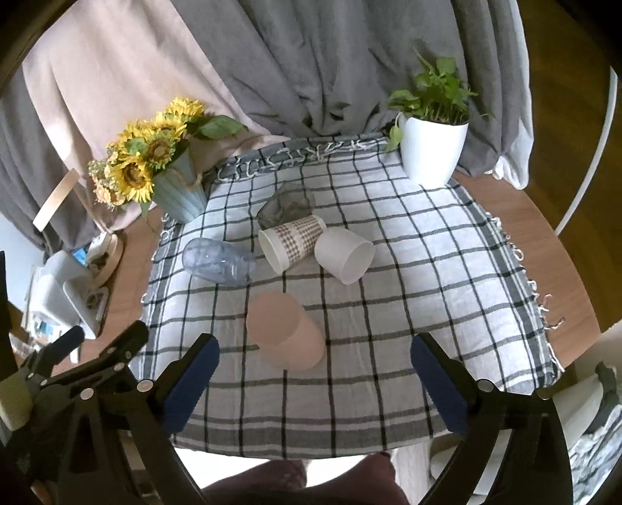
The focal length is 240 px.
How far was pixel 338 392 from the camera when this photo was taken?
0.266m

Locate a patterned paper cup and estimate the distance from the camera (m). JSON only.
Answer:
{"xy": [291, 242], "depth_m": 0.337}

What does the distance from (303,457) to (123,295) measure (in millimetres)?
508

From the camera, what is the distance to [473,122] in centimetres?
36.5

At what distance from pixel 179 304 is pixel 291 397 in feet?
0.848

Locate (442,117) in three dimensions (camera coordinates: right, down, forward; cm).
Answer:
(24.2, -28.4, 34.1)

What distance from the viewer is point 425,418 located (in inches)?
8.89

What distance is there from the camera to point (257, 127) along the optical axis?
53.9 centimetres

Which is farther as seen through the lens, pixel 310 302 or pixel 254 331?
pixel 310 302

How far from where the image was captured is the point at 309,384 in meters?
0.279

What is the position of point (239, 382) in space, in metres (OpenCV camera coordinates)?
(-0.104, 0.158, 0.292)

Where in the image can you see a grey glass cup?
[285, 204]

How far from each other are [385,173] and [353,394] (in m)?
0.437

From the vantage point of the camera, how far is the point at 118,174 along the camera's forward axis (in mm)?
290

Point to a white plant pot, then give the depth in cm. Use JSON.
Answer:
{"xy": [431, 151], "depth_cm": 36.5}

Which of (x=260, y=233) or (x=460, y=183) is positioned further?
(x=460, y=183)

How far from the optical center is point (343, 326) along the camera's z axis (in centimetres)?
31.4

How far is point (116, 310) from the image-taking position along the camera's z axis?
0.408 m

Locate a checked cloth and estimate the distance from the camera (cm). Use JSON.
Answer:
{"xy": [388, 330], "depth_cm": 30.1}

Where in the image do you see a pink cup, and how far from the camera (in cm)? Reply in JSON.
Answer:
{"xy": [283, 330], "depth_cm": 21.7}

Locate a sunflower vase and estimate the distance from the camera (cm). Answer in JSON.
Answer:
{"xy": [179, 187], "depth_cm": 42.5}

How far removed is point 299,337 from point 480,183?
522 mm

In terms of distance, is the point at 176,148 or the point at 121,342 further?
the point at 176,148
